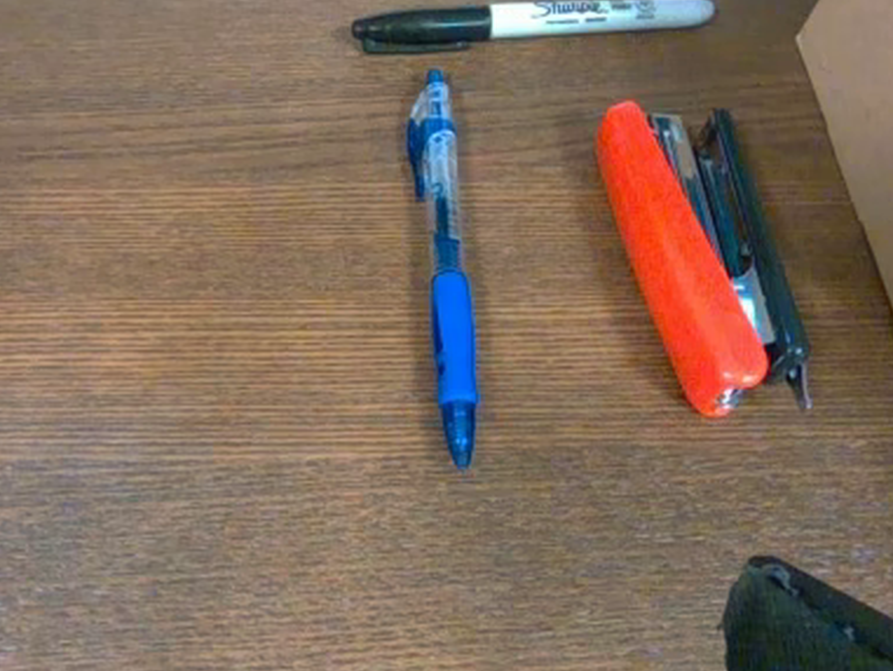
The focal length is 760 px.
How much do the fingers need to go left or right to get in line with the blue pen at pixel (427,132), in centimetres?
right by 2.1cm

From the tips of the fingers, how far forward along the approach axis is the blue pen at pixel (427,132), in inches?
7.3in

